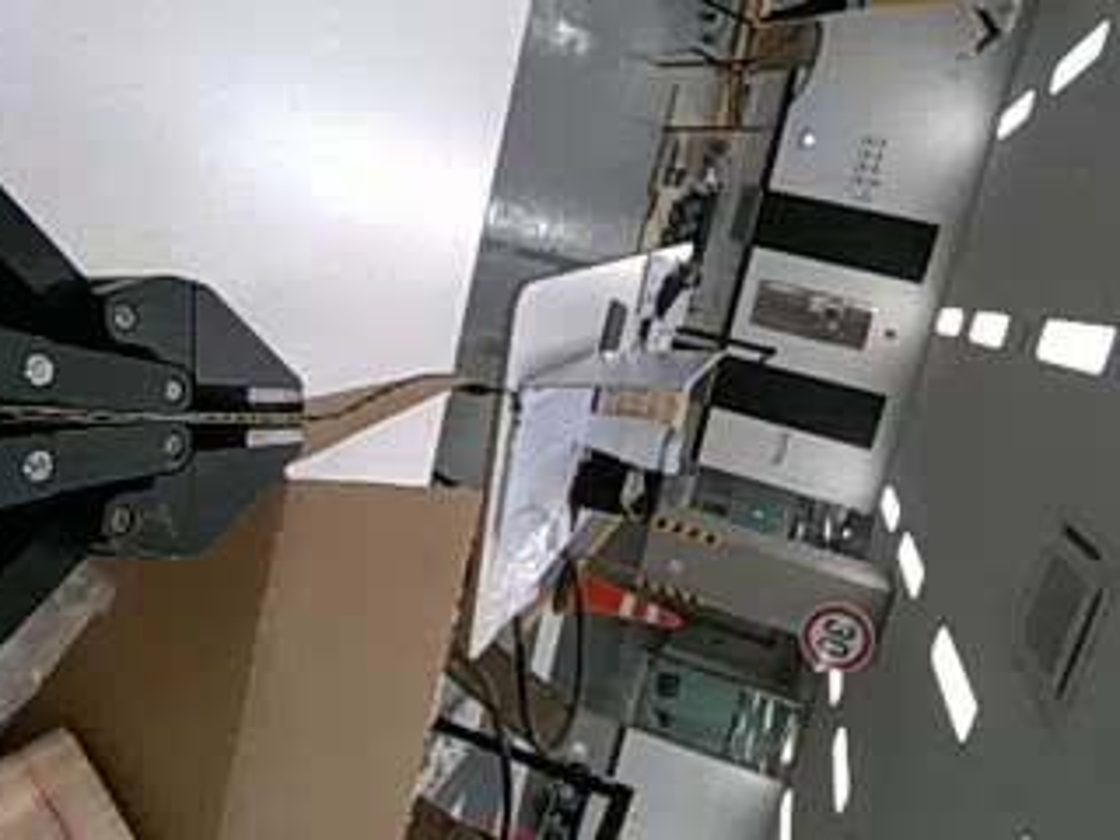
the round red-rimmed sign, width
0.4 m
